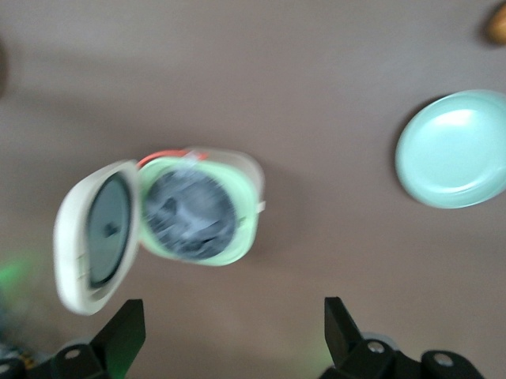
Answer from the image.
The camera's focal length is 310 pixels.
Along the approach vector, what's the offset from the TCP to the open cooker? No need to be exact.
about 278 millimetres

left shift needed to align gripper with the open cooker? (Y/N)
Y

